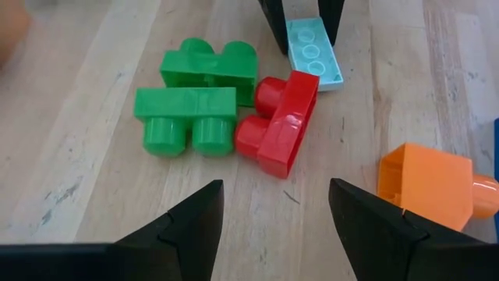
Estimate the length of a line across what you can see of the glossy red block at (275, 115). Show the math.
Real span ≈ 6.2 cm
Edges: (258, 162), (293, 71)
Apparent span = √((293 - 258)² + (162 - 71)²) = 97 px
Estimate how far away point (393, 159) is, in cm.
15.6
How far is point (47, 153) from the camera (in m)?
0.175
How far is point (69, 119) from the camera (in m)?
0.185
